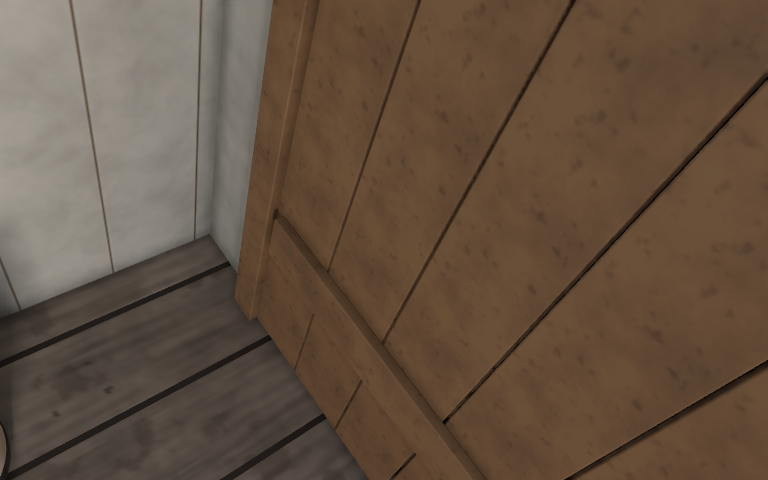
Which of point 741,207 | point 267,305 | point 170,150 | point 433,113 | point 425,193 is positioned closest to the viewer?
point 741,207

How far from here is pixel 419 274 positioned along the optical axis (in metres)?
0.81

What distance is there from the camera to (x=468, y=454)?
87.9cm

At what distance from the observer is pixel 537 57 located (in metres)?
0.54

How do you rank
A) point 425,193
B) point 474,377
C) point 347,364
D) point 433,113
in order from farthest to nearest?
point 347,364, point 474,377, point 425,193, point 433,113

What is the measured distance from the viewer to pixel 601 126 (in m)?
0.51

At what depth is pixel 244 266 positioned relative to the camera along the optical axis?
4.101 ft

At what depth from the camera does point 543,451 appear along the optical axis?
741mm

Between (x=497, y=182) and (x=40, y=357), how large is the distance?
3.315ft

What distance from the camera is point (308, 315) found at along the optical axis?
3.713 feet

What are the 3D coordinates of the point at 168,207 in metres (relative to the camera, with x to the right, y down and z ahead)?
(-0.452, -0.068, 1.289)

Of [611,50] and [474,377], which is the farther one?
[474,377]

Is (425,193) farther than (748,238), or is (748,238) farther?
(425,193)

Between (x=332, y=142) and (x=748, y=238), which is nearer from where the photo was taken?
(x=748, y=238)

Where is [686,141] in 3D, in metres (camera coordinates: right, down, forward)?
(0.227, -0.074, 0.461)

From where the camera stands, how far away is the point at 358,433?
116.1 cm

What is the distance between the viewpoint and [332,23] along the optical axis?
29.19 inches

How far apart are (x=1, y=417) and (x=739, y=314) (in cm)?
119.2

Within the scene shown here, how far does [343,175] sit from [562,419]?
1.381ft

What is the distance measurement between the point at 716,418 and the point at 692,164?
0.754 feet

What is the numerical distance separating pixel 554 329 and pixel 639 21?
0.32 meters

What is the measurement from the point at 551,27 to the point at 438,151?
0.664 feet

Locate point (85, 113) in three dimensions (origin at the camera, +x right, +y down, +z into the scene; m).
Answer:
(-0.474, -0.201, 0.976)
